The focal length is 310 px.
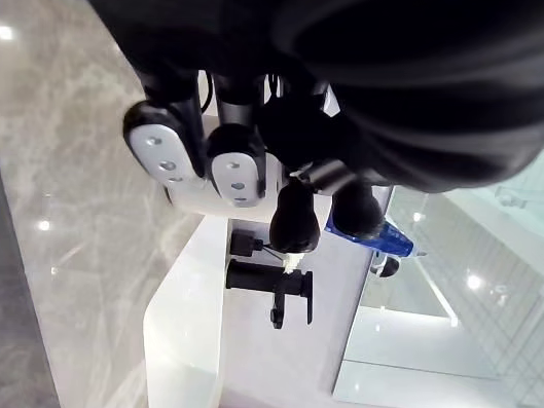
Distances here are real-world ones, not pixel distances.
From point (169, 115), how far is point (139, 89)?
0.10 metres

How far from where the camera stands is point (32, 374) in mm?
135

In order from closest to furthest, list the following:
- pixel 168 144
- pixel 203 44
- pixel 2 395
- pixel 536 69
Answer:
1. pixel 536 69
2. pixel 203 44
3. pixel 168 144
4. pixel 2 395

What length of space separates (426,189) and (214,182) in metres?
0.06

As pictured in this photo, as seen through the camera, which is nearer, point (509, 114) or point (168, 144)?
point (509, 114)

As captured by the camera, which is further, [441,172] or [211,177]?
[211,177]

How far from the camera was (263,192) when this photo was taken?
0.370 feet

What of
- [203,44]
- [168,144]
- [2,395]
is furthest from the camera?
[2,395]

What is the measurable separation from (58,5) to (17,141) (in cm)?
4.4

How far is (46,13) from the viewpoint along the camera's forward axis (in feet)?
0.32

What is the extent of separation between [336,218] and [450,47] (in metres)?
0.06

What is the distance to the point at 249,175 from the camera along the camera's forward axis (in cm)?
9.7

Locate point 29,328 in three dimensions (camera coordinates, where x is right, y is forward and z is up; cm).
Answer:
(-9.5, 12.6, -4.9)

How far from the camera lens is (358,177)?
8.4 centimetres

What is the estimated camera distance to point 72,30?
0.11 meters

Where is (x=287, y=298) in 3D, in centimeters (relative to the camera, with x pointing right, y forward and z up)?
(4.2, 84.8, -26.1)

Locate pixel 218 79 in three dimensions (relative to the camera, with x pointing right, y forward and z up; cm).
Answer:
(-1.4, 8.2, 3.2)

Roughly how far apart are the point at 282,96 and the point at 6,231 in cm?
9.6

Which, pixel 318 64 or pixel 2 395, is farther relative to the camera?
pixel 2 395

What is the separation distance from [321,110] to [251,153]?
0.02 metres

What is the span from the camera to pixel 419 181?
64mm

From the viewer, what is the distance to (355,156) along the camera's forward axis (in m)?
0.08

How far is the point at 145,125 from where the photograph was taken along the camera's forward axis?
0.267 feet
